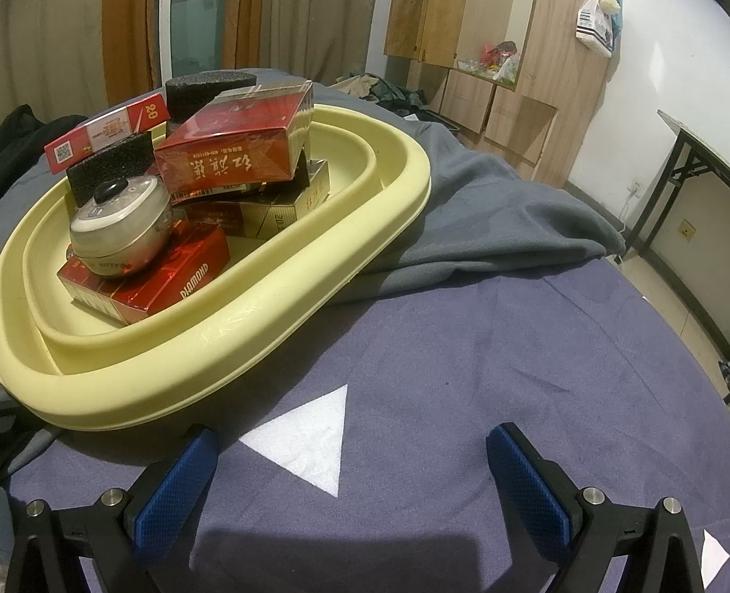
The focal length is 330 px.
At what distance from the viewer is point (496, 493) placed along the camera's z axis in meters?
0.101

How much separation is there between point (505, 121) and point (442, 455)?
1.763 metres

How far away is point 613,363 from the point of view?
0.154 m

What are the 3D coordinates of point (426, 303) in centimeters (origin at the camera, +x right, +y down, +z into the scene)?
(3.1, 0.3, 16.6)

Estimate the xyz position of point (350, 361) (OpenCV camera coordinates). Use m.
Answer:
(-0.006, 0.027, 0.138)

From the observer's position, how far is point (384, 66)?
2.032m

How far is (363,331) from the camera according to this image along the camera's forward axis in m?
0.150

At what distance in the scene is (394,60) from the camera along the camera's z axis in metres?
1.918

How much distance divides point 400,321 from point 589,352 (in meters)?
0.114

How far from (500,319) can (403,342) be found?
5.8cm

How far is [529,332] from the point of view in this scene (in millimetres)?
163

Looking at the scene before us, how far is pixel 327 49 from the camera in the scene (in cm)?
166.7

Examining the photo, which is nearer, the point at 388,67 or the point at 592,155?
the point at 592,155

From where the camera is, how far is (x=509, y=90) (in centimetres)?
131.6

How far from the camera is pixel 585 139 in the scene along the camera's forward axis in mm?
1421

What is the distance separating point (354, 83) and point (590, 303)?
1.926m

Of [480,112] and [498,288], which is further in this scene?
[480,112]

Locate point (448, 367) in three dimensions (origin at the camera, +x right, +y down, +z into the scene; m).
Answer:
(0.037, 0.031, 0.141)

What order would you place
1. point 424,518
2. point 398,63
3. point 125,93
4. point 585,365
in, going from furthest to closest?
point 398,63 → point 125,93 → point 585,365 → point 424,518

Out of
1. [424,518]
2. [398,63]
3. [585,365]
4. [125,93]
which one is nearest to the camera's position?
[424,518]

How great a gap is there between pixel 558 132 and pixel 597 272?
5.050 feet

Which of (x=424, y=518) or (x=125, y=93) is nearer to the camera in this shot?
(x=424, y=518)

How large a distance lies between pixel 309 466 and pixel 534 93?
1.480 meters
